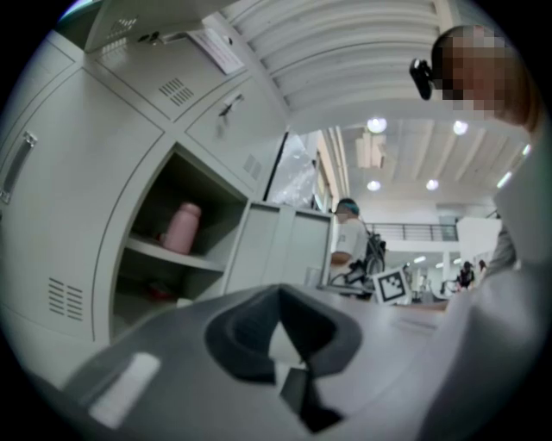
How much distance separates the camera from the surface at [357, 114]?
37.6 in.
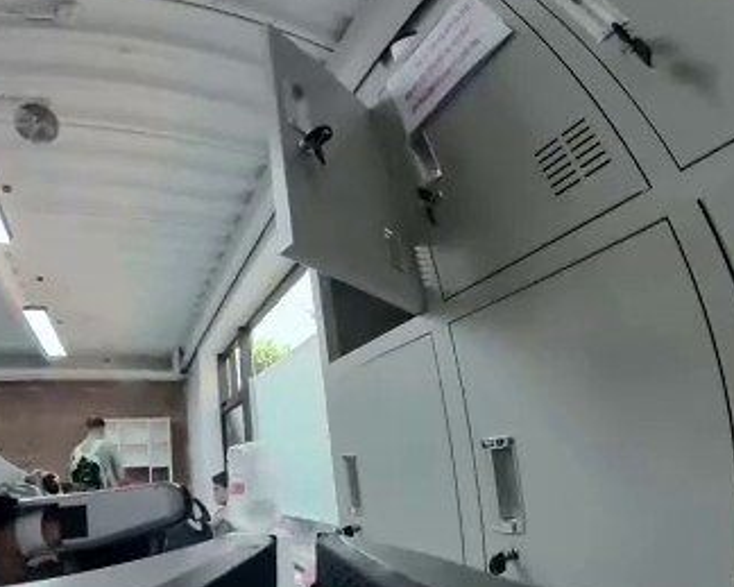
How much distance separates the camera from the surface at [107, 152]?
62.4 in.
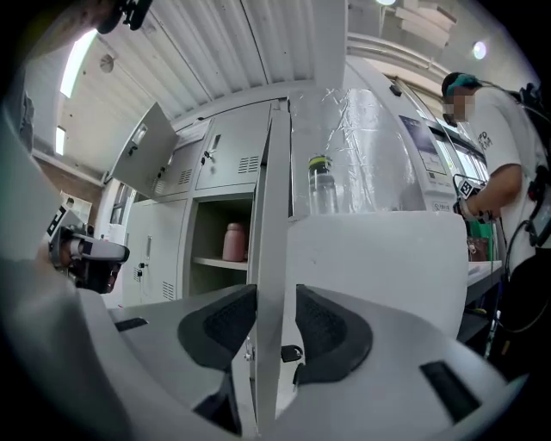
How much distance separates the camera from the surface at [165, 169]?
20.1 in.
